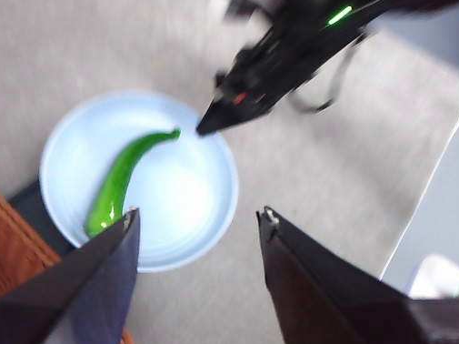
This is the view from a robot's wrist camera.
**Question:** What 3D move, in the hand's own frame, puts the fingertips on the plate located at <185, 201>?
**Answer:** Shift 2.0 centimeters left, 18.7 centimeters down and 34.7 centimeters forward.

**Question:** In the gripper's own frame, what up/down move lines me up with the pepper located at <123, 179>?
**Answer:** Go 14.4 centimeters down.

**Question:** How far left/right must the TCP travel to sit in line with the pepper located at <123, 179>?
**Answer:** Close to 9.2 centimeters left.

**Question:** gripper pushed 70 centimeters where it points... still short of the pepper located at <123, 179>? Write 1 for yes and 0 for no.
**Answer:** 0

